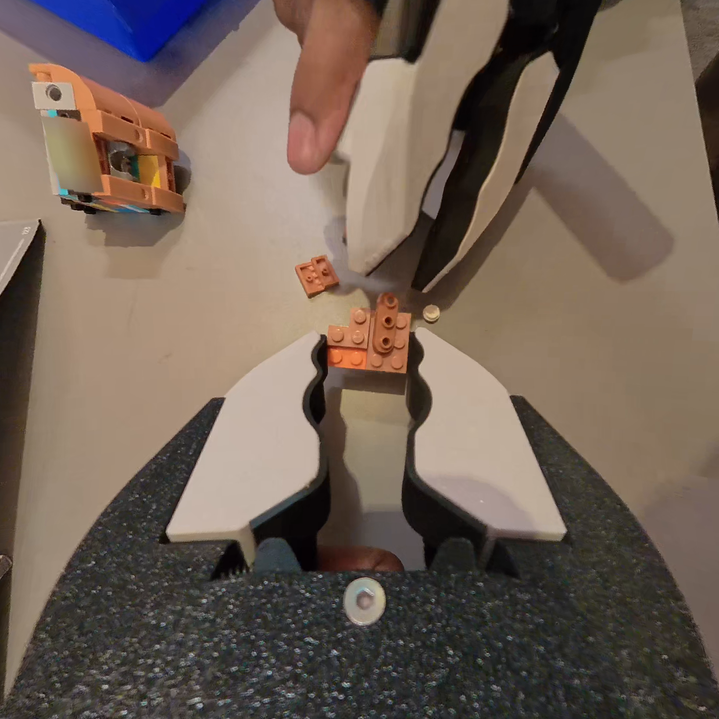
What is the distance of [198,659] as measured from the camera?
0.045m

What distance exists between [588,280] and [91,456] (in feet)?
0.809

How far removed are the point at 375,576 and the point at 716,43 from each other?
1.155 feet

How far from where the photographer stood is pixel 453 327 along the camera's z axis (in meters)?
0.170

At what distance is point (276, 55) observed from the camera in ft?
0.679

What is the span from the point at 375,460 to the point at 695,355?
160 millimetres

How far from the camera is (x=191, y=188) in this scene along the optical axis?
188 millimetres

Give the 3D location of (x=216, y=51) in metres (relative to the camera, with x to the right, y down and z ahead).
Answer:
(-0.082, -0.178, 0.208)

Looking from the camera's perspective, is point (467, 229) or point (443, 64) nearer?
point (443, 64)

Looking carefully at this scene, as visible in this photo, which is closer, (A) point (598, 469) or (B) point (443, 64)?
(B) point (443, 64)

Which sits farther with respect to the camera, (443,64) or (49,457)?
(49,457)

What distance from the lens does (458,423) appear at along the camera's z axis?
0.084 metres

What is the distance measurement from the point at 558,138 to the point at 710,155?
3.49 inches

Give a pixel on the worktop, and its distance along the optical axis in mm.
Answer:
(175, 395), 164 mm

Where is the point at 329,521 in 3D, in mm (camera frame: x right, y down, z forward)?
(-12, 69, 151)

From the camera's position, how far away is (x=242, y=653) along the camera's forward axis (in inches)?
1.78

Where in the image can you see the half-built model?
(106,144)

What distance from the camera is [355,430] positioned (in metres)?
0.160

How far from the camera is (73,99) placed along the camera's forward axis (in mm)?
146
